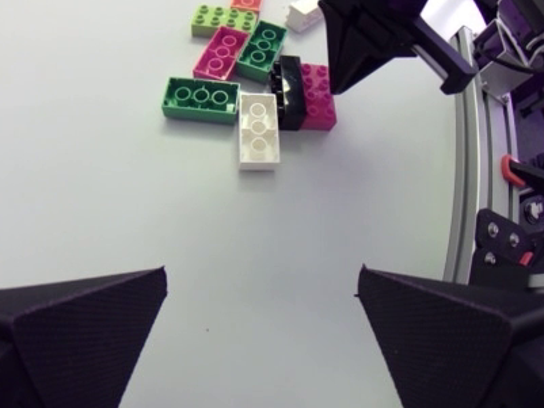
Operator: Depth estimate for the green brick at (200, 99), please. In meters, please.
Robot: around 0.253 meters
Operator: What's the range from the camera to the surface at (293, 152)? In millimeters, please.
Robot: around 269 millimeters
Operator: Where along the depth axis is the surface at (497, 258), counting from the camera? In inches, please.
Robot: around 9.0 inches
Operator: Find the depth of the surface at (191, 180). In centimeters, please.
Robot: around 24.8 centimeters
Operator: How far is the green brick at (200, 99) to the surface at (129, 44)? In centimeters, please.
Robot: around 11.4 centimeters
